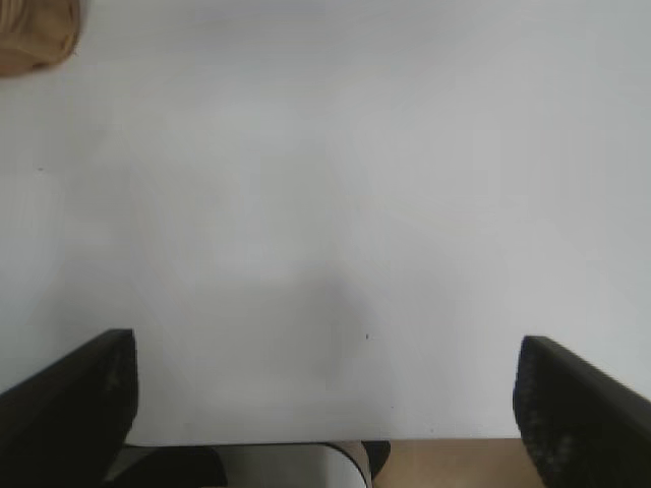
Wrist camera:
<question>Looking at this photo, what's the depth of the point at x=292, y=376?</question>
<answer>The depth of the point at x=292, y=376 is 27.9 centimeters.</answer>
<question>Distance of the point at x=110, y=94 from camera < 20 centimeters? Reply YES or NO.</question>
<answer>NO</answer>
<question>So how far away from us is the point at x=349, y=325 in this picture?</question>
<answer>From the lens, the point at x=349, y=325 is about 28.0 centimeters away.</answer>
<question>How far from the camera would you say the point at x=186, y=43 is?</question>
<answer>Looking through the camera, the point at x=186, y=43 is about 31.6 centimeters away.</answer>
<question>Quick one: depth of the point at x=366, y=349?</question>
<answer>From the lens, the point at x=366, y=349 is about 27.7 centimeters away.</answer>
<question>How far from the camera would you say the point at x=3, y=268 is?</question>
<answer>Measured from the camera, the point at x=3, y=268 is 30.9 centimeters away.</answer>
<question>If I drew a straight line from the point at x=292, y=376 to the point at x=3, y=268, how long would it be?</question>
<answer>A string stretched from the point at x=292, y=376 to the point at x=3, y=268 would measure 18.3 centimeters.</answer>
